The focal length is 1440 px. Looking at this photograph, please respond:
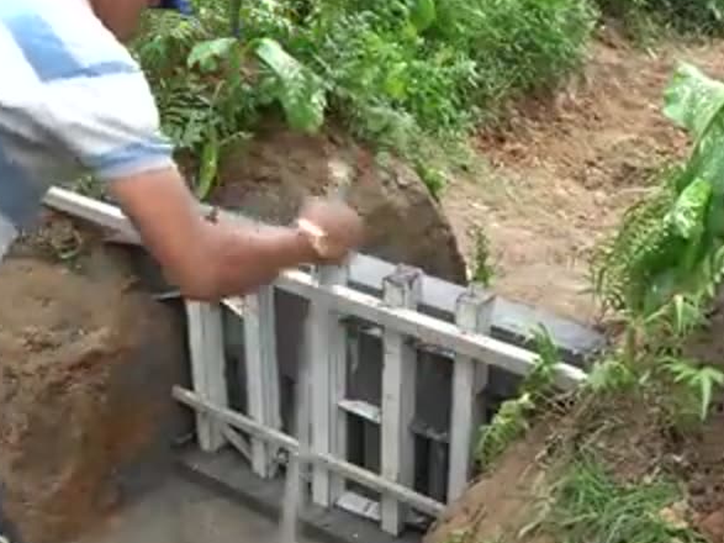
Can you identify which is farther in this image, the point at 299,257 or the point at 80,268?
the point at 80,268

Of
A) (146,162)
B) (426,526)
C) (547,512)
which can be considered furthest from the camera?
(426,526)

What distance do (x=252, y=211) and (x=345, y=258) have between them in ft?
1.75

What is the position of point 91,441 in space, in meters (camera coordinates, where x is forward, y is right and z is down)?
(3.49, -0.65, 0.41)

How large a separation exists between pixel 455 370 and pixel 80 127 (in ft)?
3.82

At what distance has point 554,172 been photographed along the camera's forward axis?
586cm

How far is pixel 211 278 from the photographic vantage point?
2.23 meters

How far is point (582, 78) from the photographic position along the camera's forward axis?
6492 millimetres

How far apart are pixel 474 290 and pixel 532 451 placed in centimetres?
42

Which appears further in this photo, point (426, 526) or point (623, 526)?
point (426, 526)

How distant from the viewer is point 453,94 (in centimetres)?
546

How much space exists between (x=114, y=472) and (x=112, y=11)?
1.51 meters

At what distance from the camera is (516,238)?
4.87 m

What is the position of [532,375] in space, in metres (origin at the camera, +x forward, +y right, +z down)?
(2.86, 0.34, 0.21)

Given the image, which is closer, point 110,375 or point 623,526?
point 623,526

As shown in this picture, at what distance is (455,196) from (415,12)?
68 cm

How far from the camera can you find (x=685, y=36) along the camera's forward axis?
725 centimetres

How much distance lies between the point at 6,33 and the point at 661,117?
4688 millimetres

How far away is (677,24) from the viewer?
7.30m

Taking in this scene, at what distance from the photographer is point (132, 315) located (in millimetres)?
3533

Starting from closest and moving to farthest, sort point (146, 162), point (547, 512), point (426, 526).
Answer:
point (146, 162), point (547, 512), point (426, 526)

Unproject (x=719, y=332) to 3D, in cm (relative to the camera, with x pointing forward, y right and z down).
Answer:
(271, 68, 12)

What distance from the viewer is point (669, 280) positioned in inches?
107
